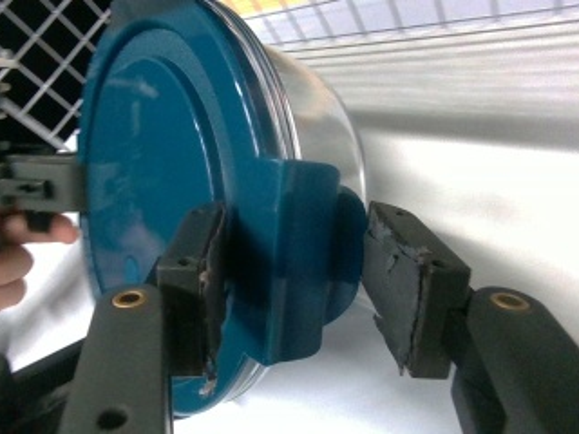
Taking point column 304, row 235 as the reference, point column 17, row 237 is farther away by 15 centimeters.
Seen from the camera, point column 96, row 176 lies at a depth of 20 centimeters.
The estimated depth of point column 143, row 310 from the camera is 6 centimeters.
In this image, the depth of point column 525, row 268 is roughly 14 centimeters.
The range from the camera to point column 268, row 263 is 9 centimeters.
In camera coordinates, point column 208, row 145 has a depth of 10 centimeters.
